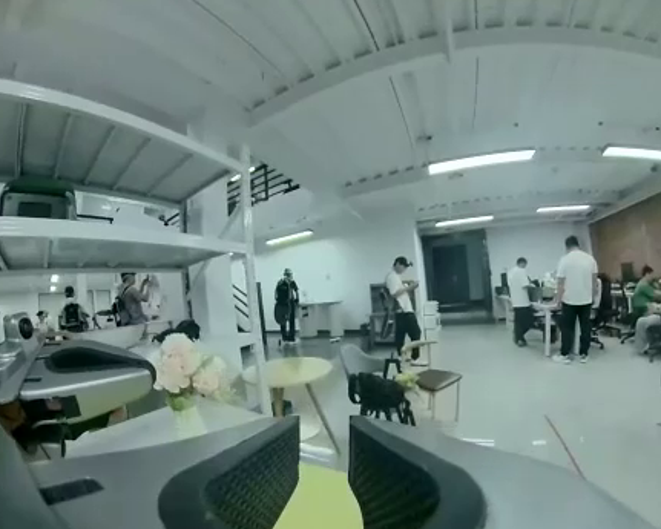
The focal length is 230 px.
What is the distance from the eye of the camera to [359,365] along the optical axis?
1.556m

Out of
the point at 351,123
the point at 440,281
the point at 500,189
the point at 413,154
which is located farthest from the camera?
the point at 440,281

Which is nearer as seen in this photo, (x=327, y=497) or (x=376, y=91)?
(x=327, y=497)

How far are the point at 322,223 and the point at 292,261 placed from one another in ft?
3.540

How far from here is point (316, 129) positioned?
2357 mm

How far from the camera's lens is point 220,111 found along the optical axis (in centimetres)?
160.6

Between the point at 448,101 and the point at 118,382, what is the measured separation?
276.9 cm

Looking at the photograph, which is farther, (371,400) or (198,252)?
(371,400)

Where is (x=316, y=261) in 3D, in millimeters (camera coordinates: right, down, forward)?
(-297, -70, 5025)

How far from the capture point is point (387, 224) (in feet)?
15.425

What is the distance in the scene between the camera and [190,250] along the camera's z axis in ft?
2.863

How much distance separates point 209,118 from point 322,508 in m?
2.161

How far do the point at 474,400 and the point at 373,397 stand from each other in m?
1.438

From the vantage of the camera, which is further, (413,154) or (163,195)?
(413,154)

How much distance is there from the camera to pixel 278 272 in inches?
205.27

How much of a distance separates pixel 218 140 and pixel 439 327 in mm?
4936

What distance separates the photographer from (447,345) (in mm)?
3827

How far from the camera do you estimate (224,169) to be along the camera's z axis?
43.92 inches

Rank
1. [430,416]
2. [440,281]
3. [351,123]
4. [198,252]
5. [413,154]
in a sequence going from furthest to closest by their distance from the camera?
[440,281], [413,154], [351,123], [430,416], [198,252]

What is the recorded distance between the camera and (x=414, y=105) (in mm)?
2025

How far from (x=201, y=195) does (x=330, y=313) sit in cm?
358.6

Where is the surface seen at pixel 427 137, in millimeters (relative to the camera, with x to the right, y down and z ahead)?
(1117, -1513, 2527)

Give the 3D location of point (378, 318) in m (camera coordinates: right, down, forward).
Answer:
(0.943, 1.041, 4.428)
